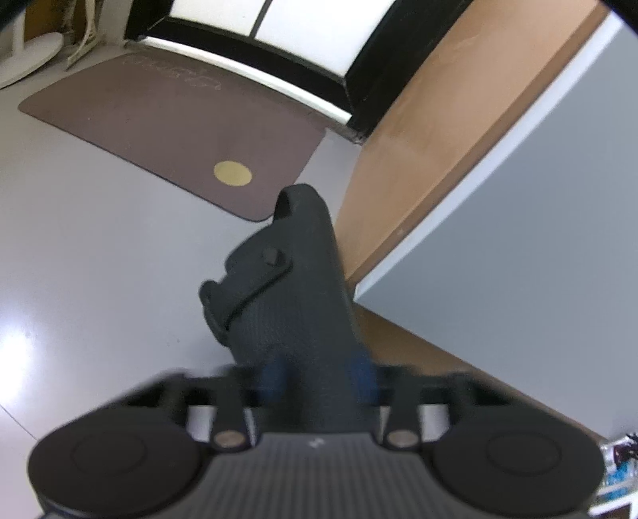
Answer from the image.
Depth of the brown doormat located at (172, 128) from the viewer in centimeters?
35.7

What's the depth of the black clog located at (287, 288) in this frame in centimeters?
14.6

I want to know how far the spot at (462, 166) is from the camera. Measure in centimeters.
13.9

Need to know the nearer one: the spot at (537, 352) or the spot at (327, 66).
spot at (537, 352)

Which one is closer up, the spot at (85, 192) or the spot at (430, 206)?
spot at (430, 206)

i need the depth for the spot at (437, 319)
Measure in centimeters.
21.2

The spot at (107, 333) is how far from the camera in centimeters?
19.7

